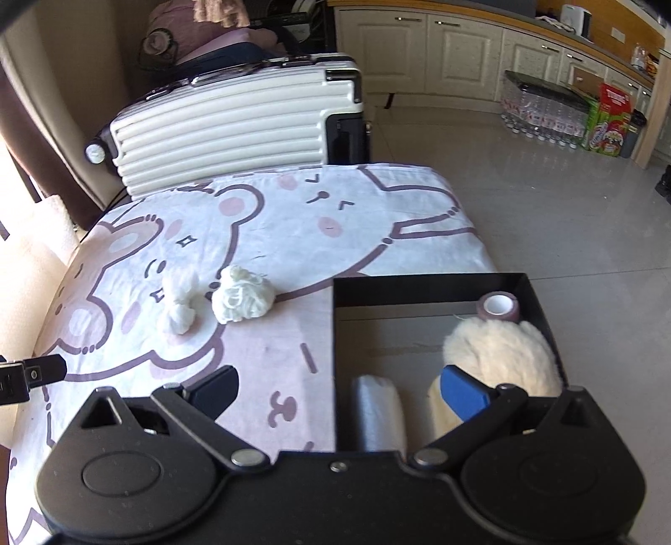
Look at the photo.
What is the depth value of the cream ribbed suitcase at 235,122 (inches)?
17.6in.
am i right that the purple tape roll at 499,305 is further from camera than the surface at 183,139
No.
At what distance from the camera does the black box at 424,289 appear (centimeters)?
29.7cm.
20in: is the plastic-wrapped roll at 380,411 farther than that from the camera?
No.
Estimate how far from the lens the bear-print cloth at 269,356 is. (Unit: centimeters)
31.1cm.
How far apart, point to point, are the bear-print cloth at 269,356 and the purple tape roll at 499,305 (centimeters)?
23.9cm.
